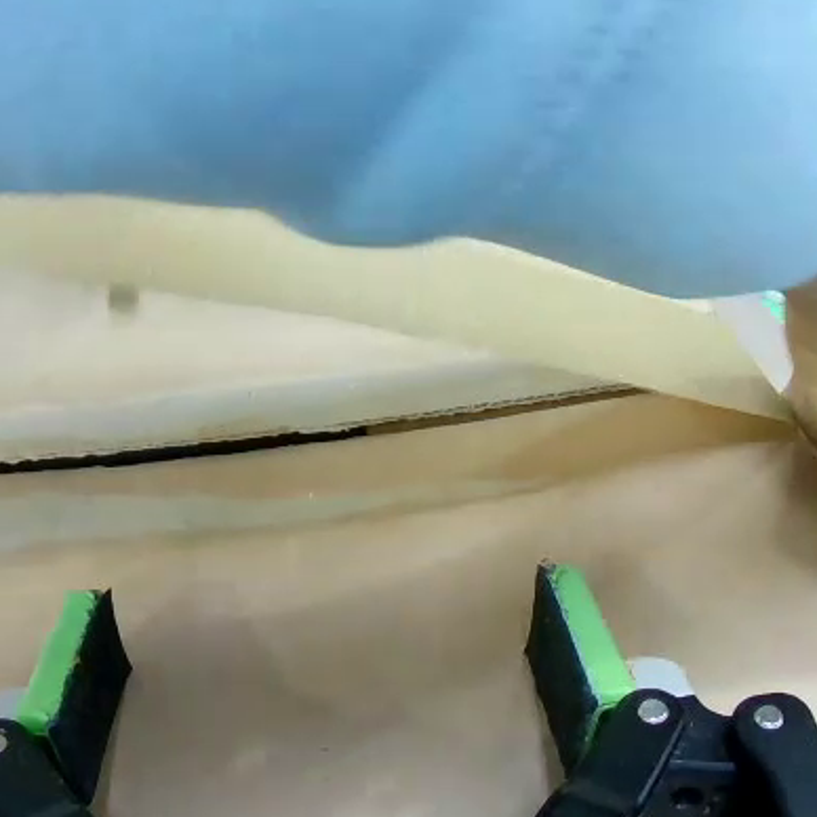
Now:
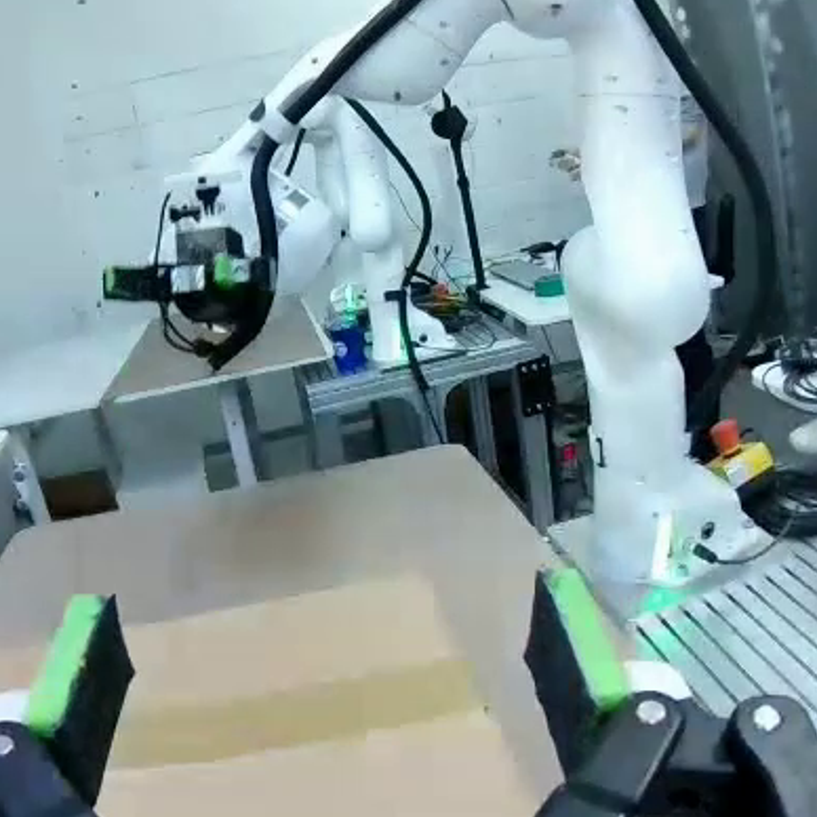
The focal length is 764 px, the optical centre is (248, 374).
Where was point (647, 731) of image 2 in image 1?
on the gripper
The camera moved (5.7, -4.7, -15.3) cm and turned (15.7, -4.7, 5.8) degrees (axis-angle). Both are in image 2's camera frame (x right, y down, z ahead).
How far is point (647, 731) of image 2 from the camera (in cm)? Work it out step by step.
Same point in image 1: it moves with the camera, so can't triangulate
Estimated depth: about 8.2 cm
